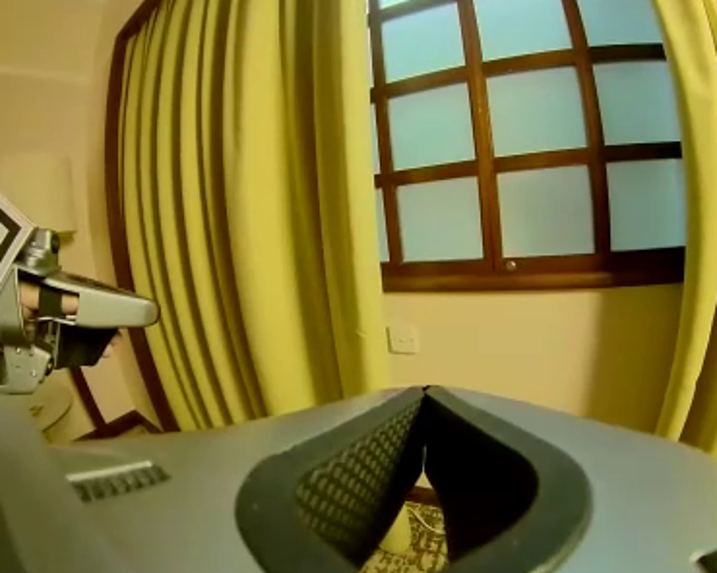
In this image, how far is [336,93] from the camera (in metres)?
0.565

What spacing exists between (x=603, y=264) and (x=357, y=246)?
597mm

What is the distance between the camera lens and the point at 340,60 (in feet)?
1.750

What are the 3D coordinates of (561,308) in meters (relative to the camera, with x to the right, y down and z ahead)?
(0.503, 0.075, 0.630)

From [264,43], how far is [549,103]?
2.597ft

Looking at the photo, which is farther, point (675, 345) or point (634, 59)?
point (675, 345)

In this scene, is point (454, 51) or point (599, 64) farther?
point (454, 51)

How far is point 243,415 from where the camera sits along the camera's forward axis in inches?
44.28

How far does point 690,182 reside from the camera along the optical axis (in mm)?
290

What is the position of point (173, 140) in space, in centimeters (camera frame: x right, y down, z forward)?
(-75.3, -53.1, 100.1)

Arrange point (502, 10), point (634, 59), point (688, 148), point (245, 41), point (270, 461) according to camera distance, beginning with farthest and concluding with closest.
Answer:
1. point (245, 41)
2. point (502, 10)
3. point (634, 59)
4. point (688, 148)
5. point (270, 461)

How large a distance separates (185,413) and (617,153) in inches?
79.50

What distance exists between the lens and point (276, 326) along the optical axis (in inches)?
32.69

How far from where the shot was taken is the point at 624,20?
0.327 metres

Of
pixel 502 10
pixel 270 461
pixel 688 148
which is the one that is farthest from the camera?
pixel 502 10

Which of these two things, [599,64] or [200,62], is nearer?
[599,64]

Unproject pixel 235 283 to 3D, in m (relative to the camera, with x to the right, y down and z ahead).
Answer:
(-0.382, -0.002, 0.910)

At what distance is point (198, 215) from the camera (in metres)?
0.946

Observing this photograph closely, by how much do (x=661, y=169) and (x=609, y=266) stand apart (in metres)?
0.277

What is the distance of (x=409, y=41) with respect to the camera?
0.636 m

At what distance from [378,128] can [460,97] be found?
0.252m

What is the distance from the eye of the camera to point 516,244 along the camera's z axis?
65.9cm

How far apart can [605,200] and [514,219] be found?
9.23 inches
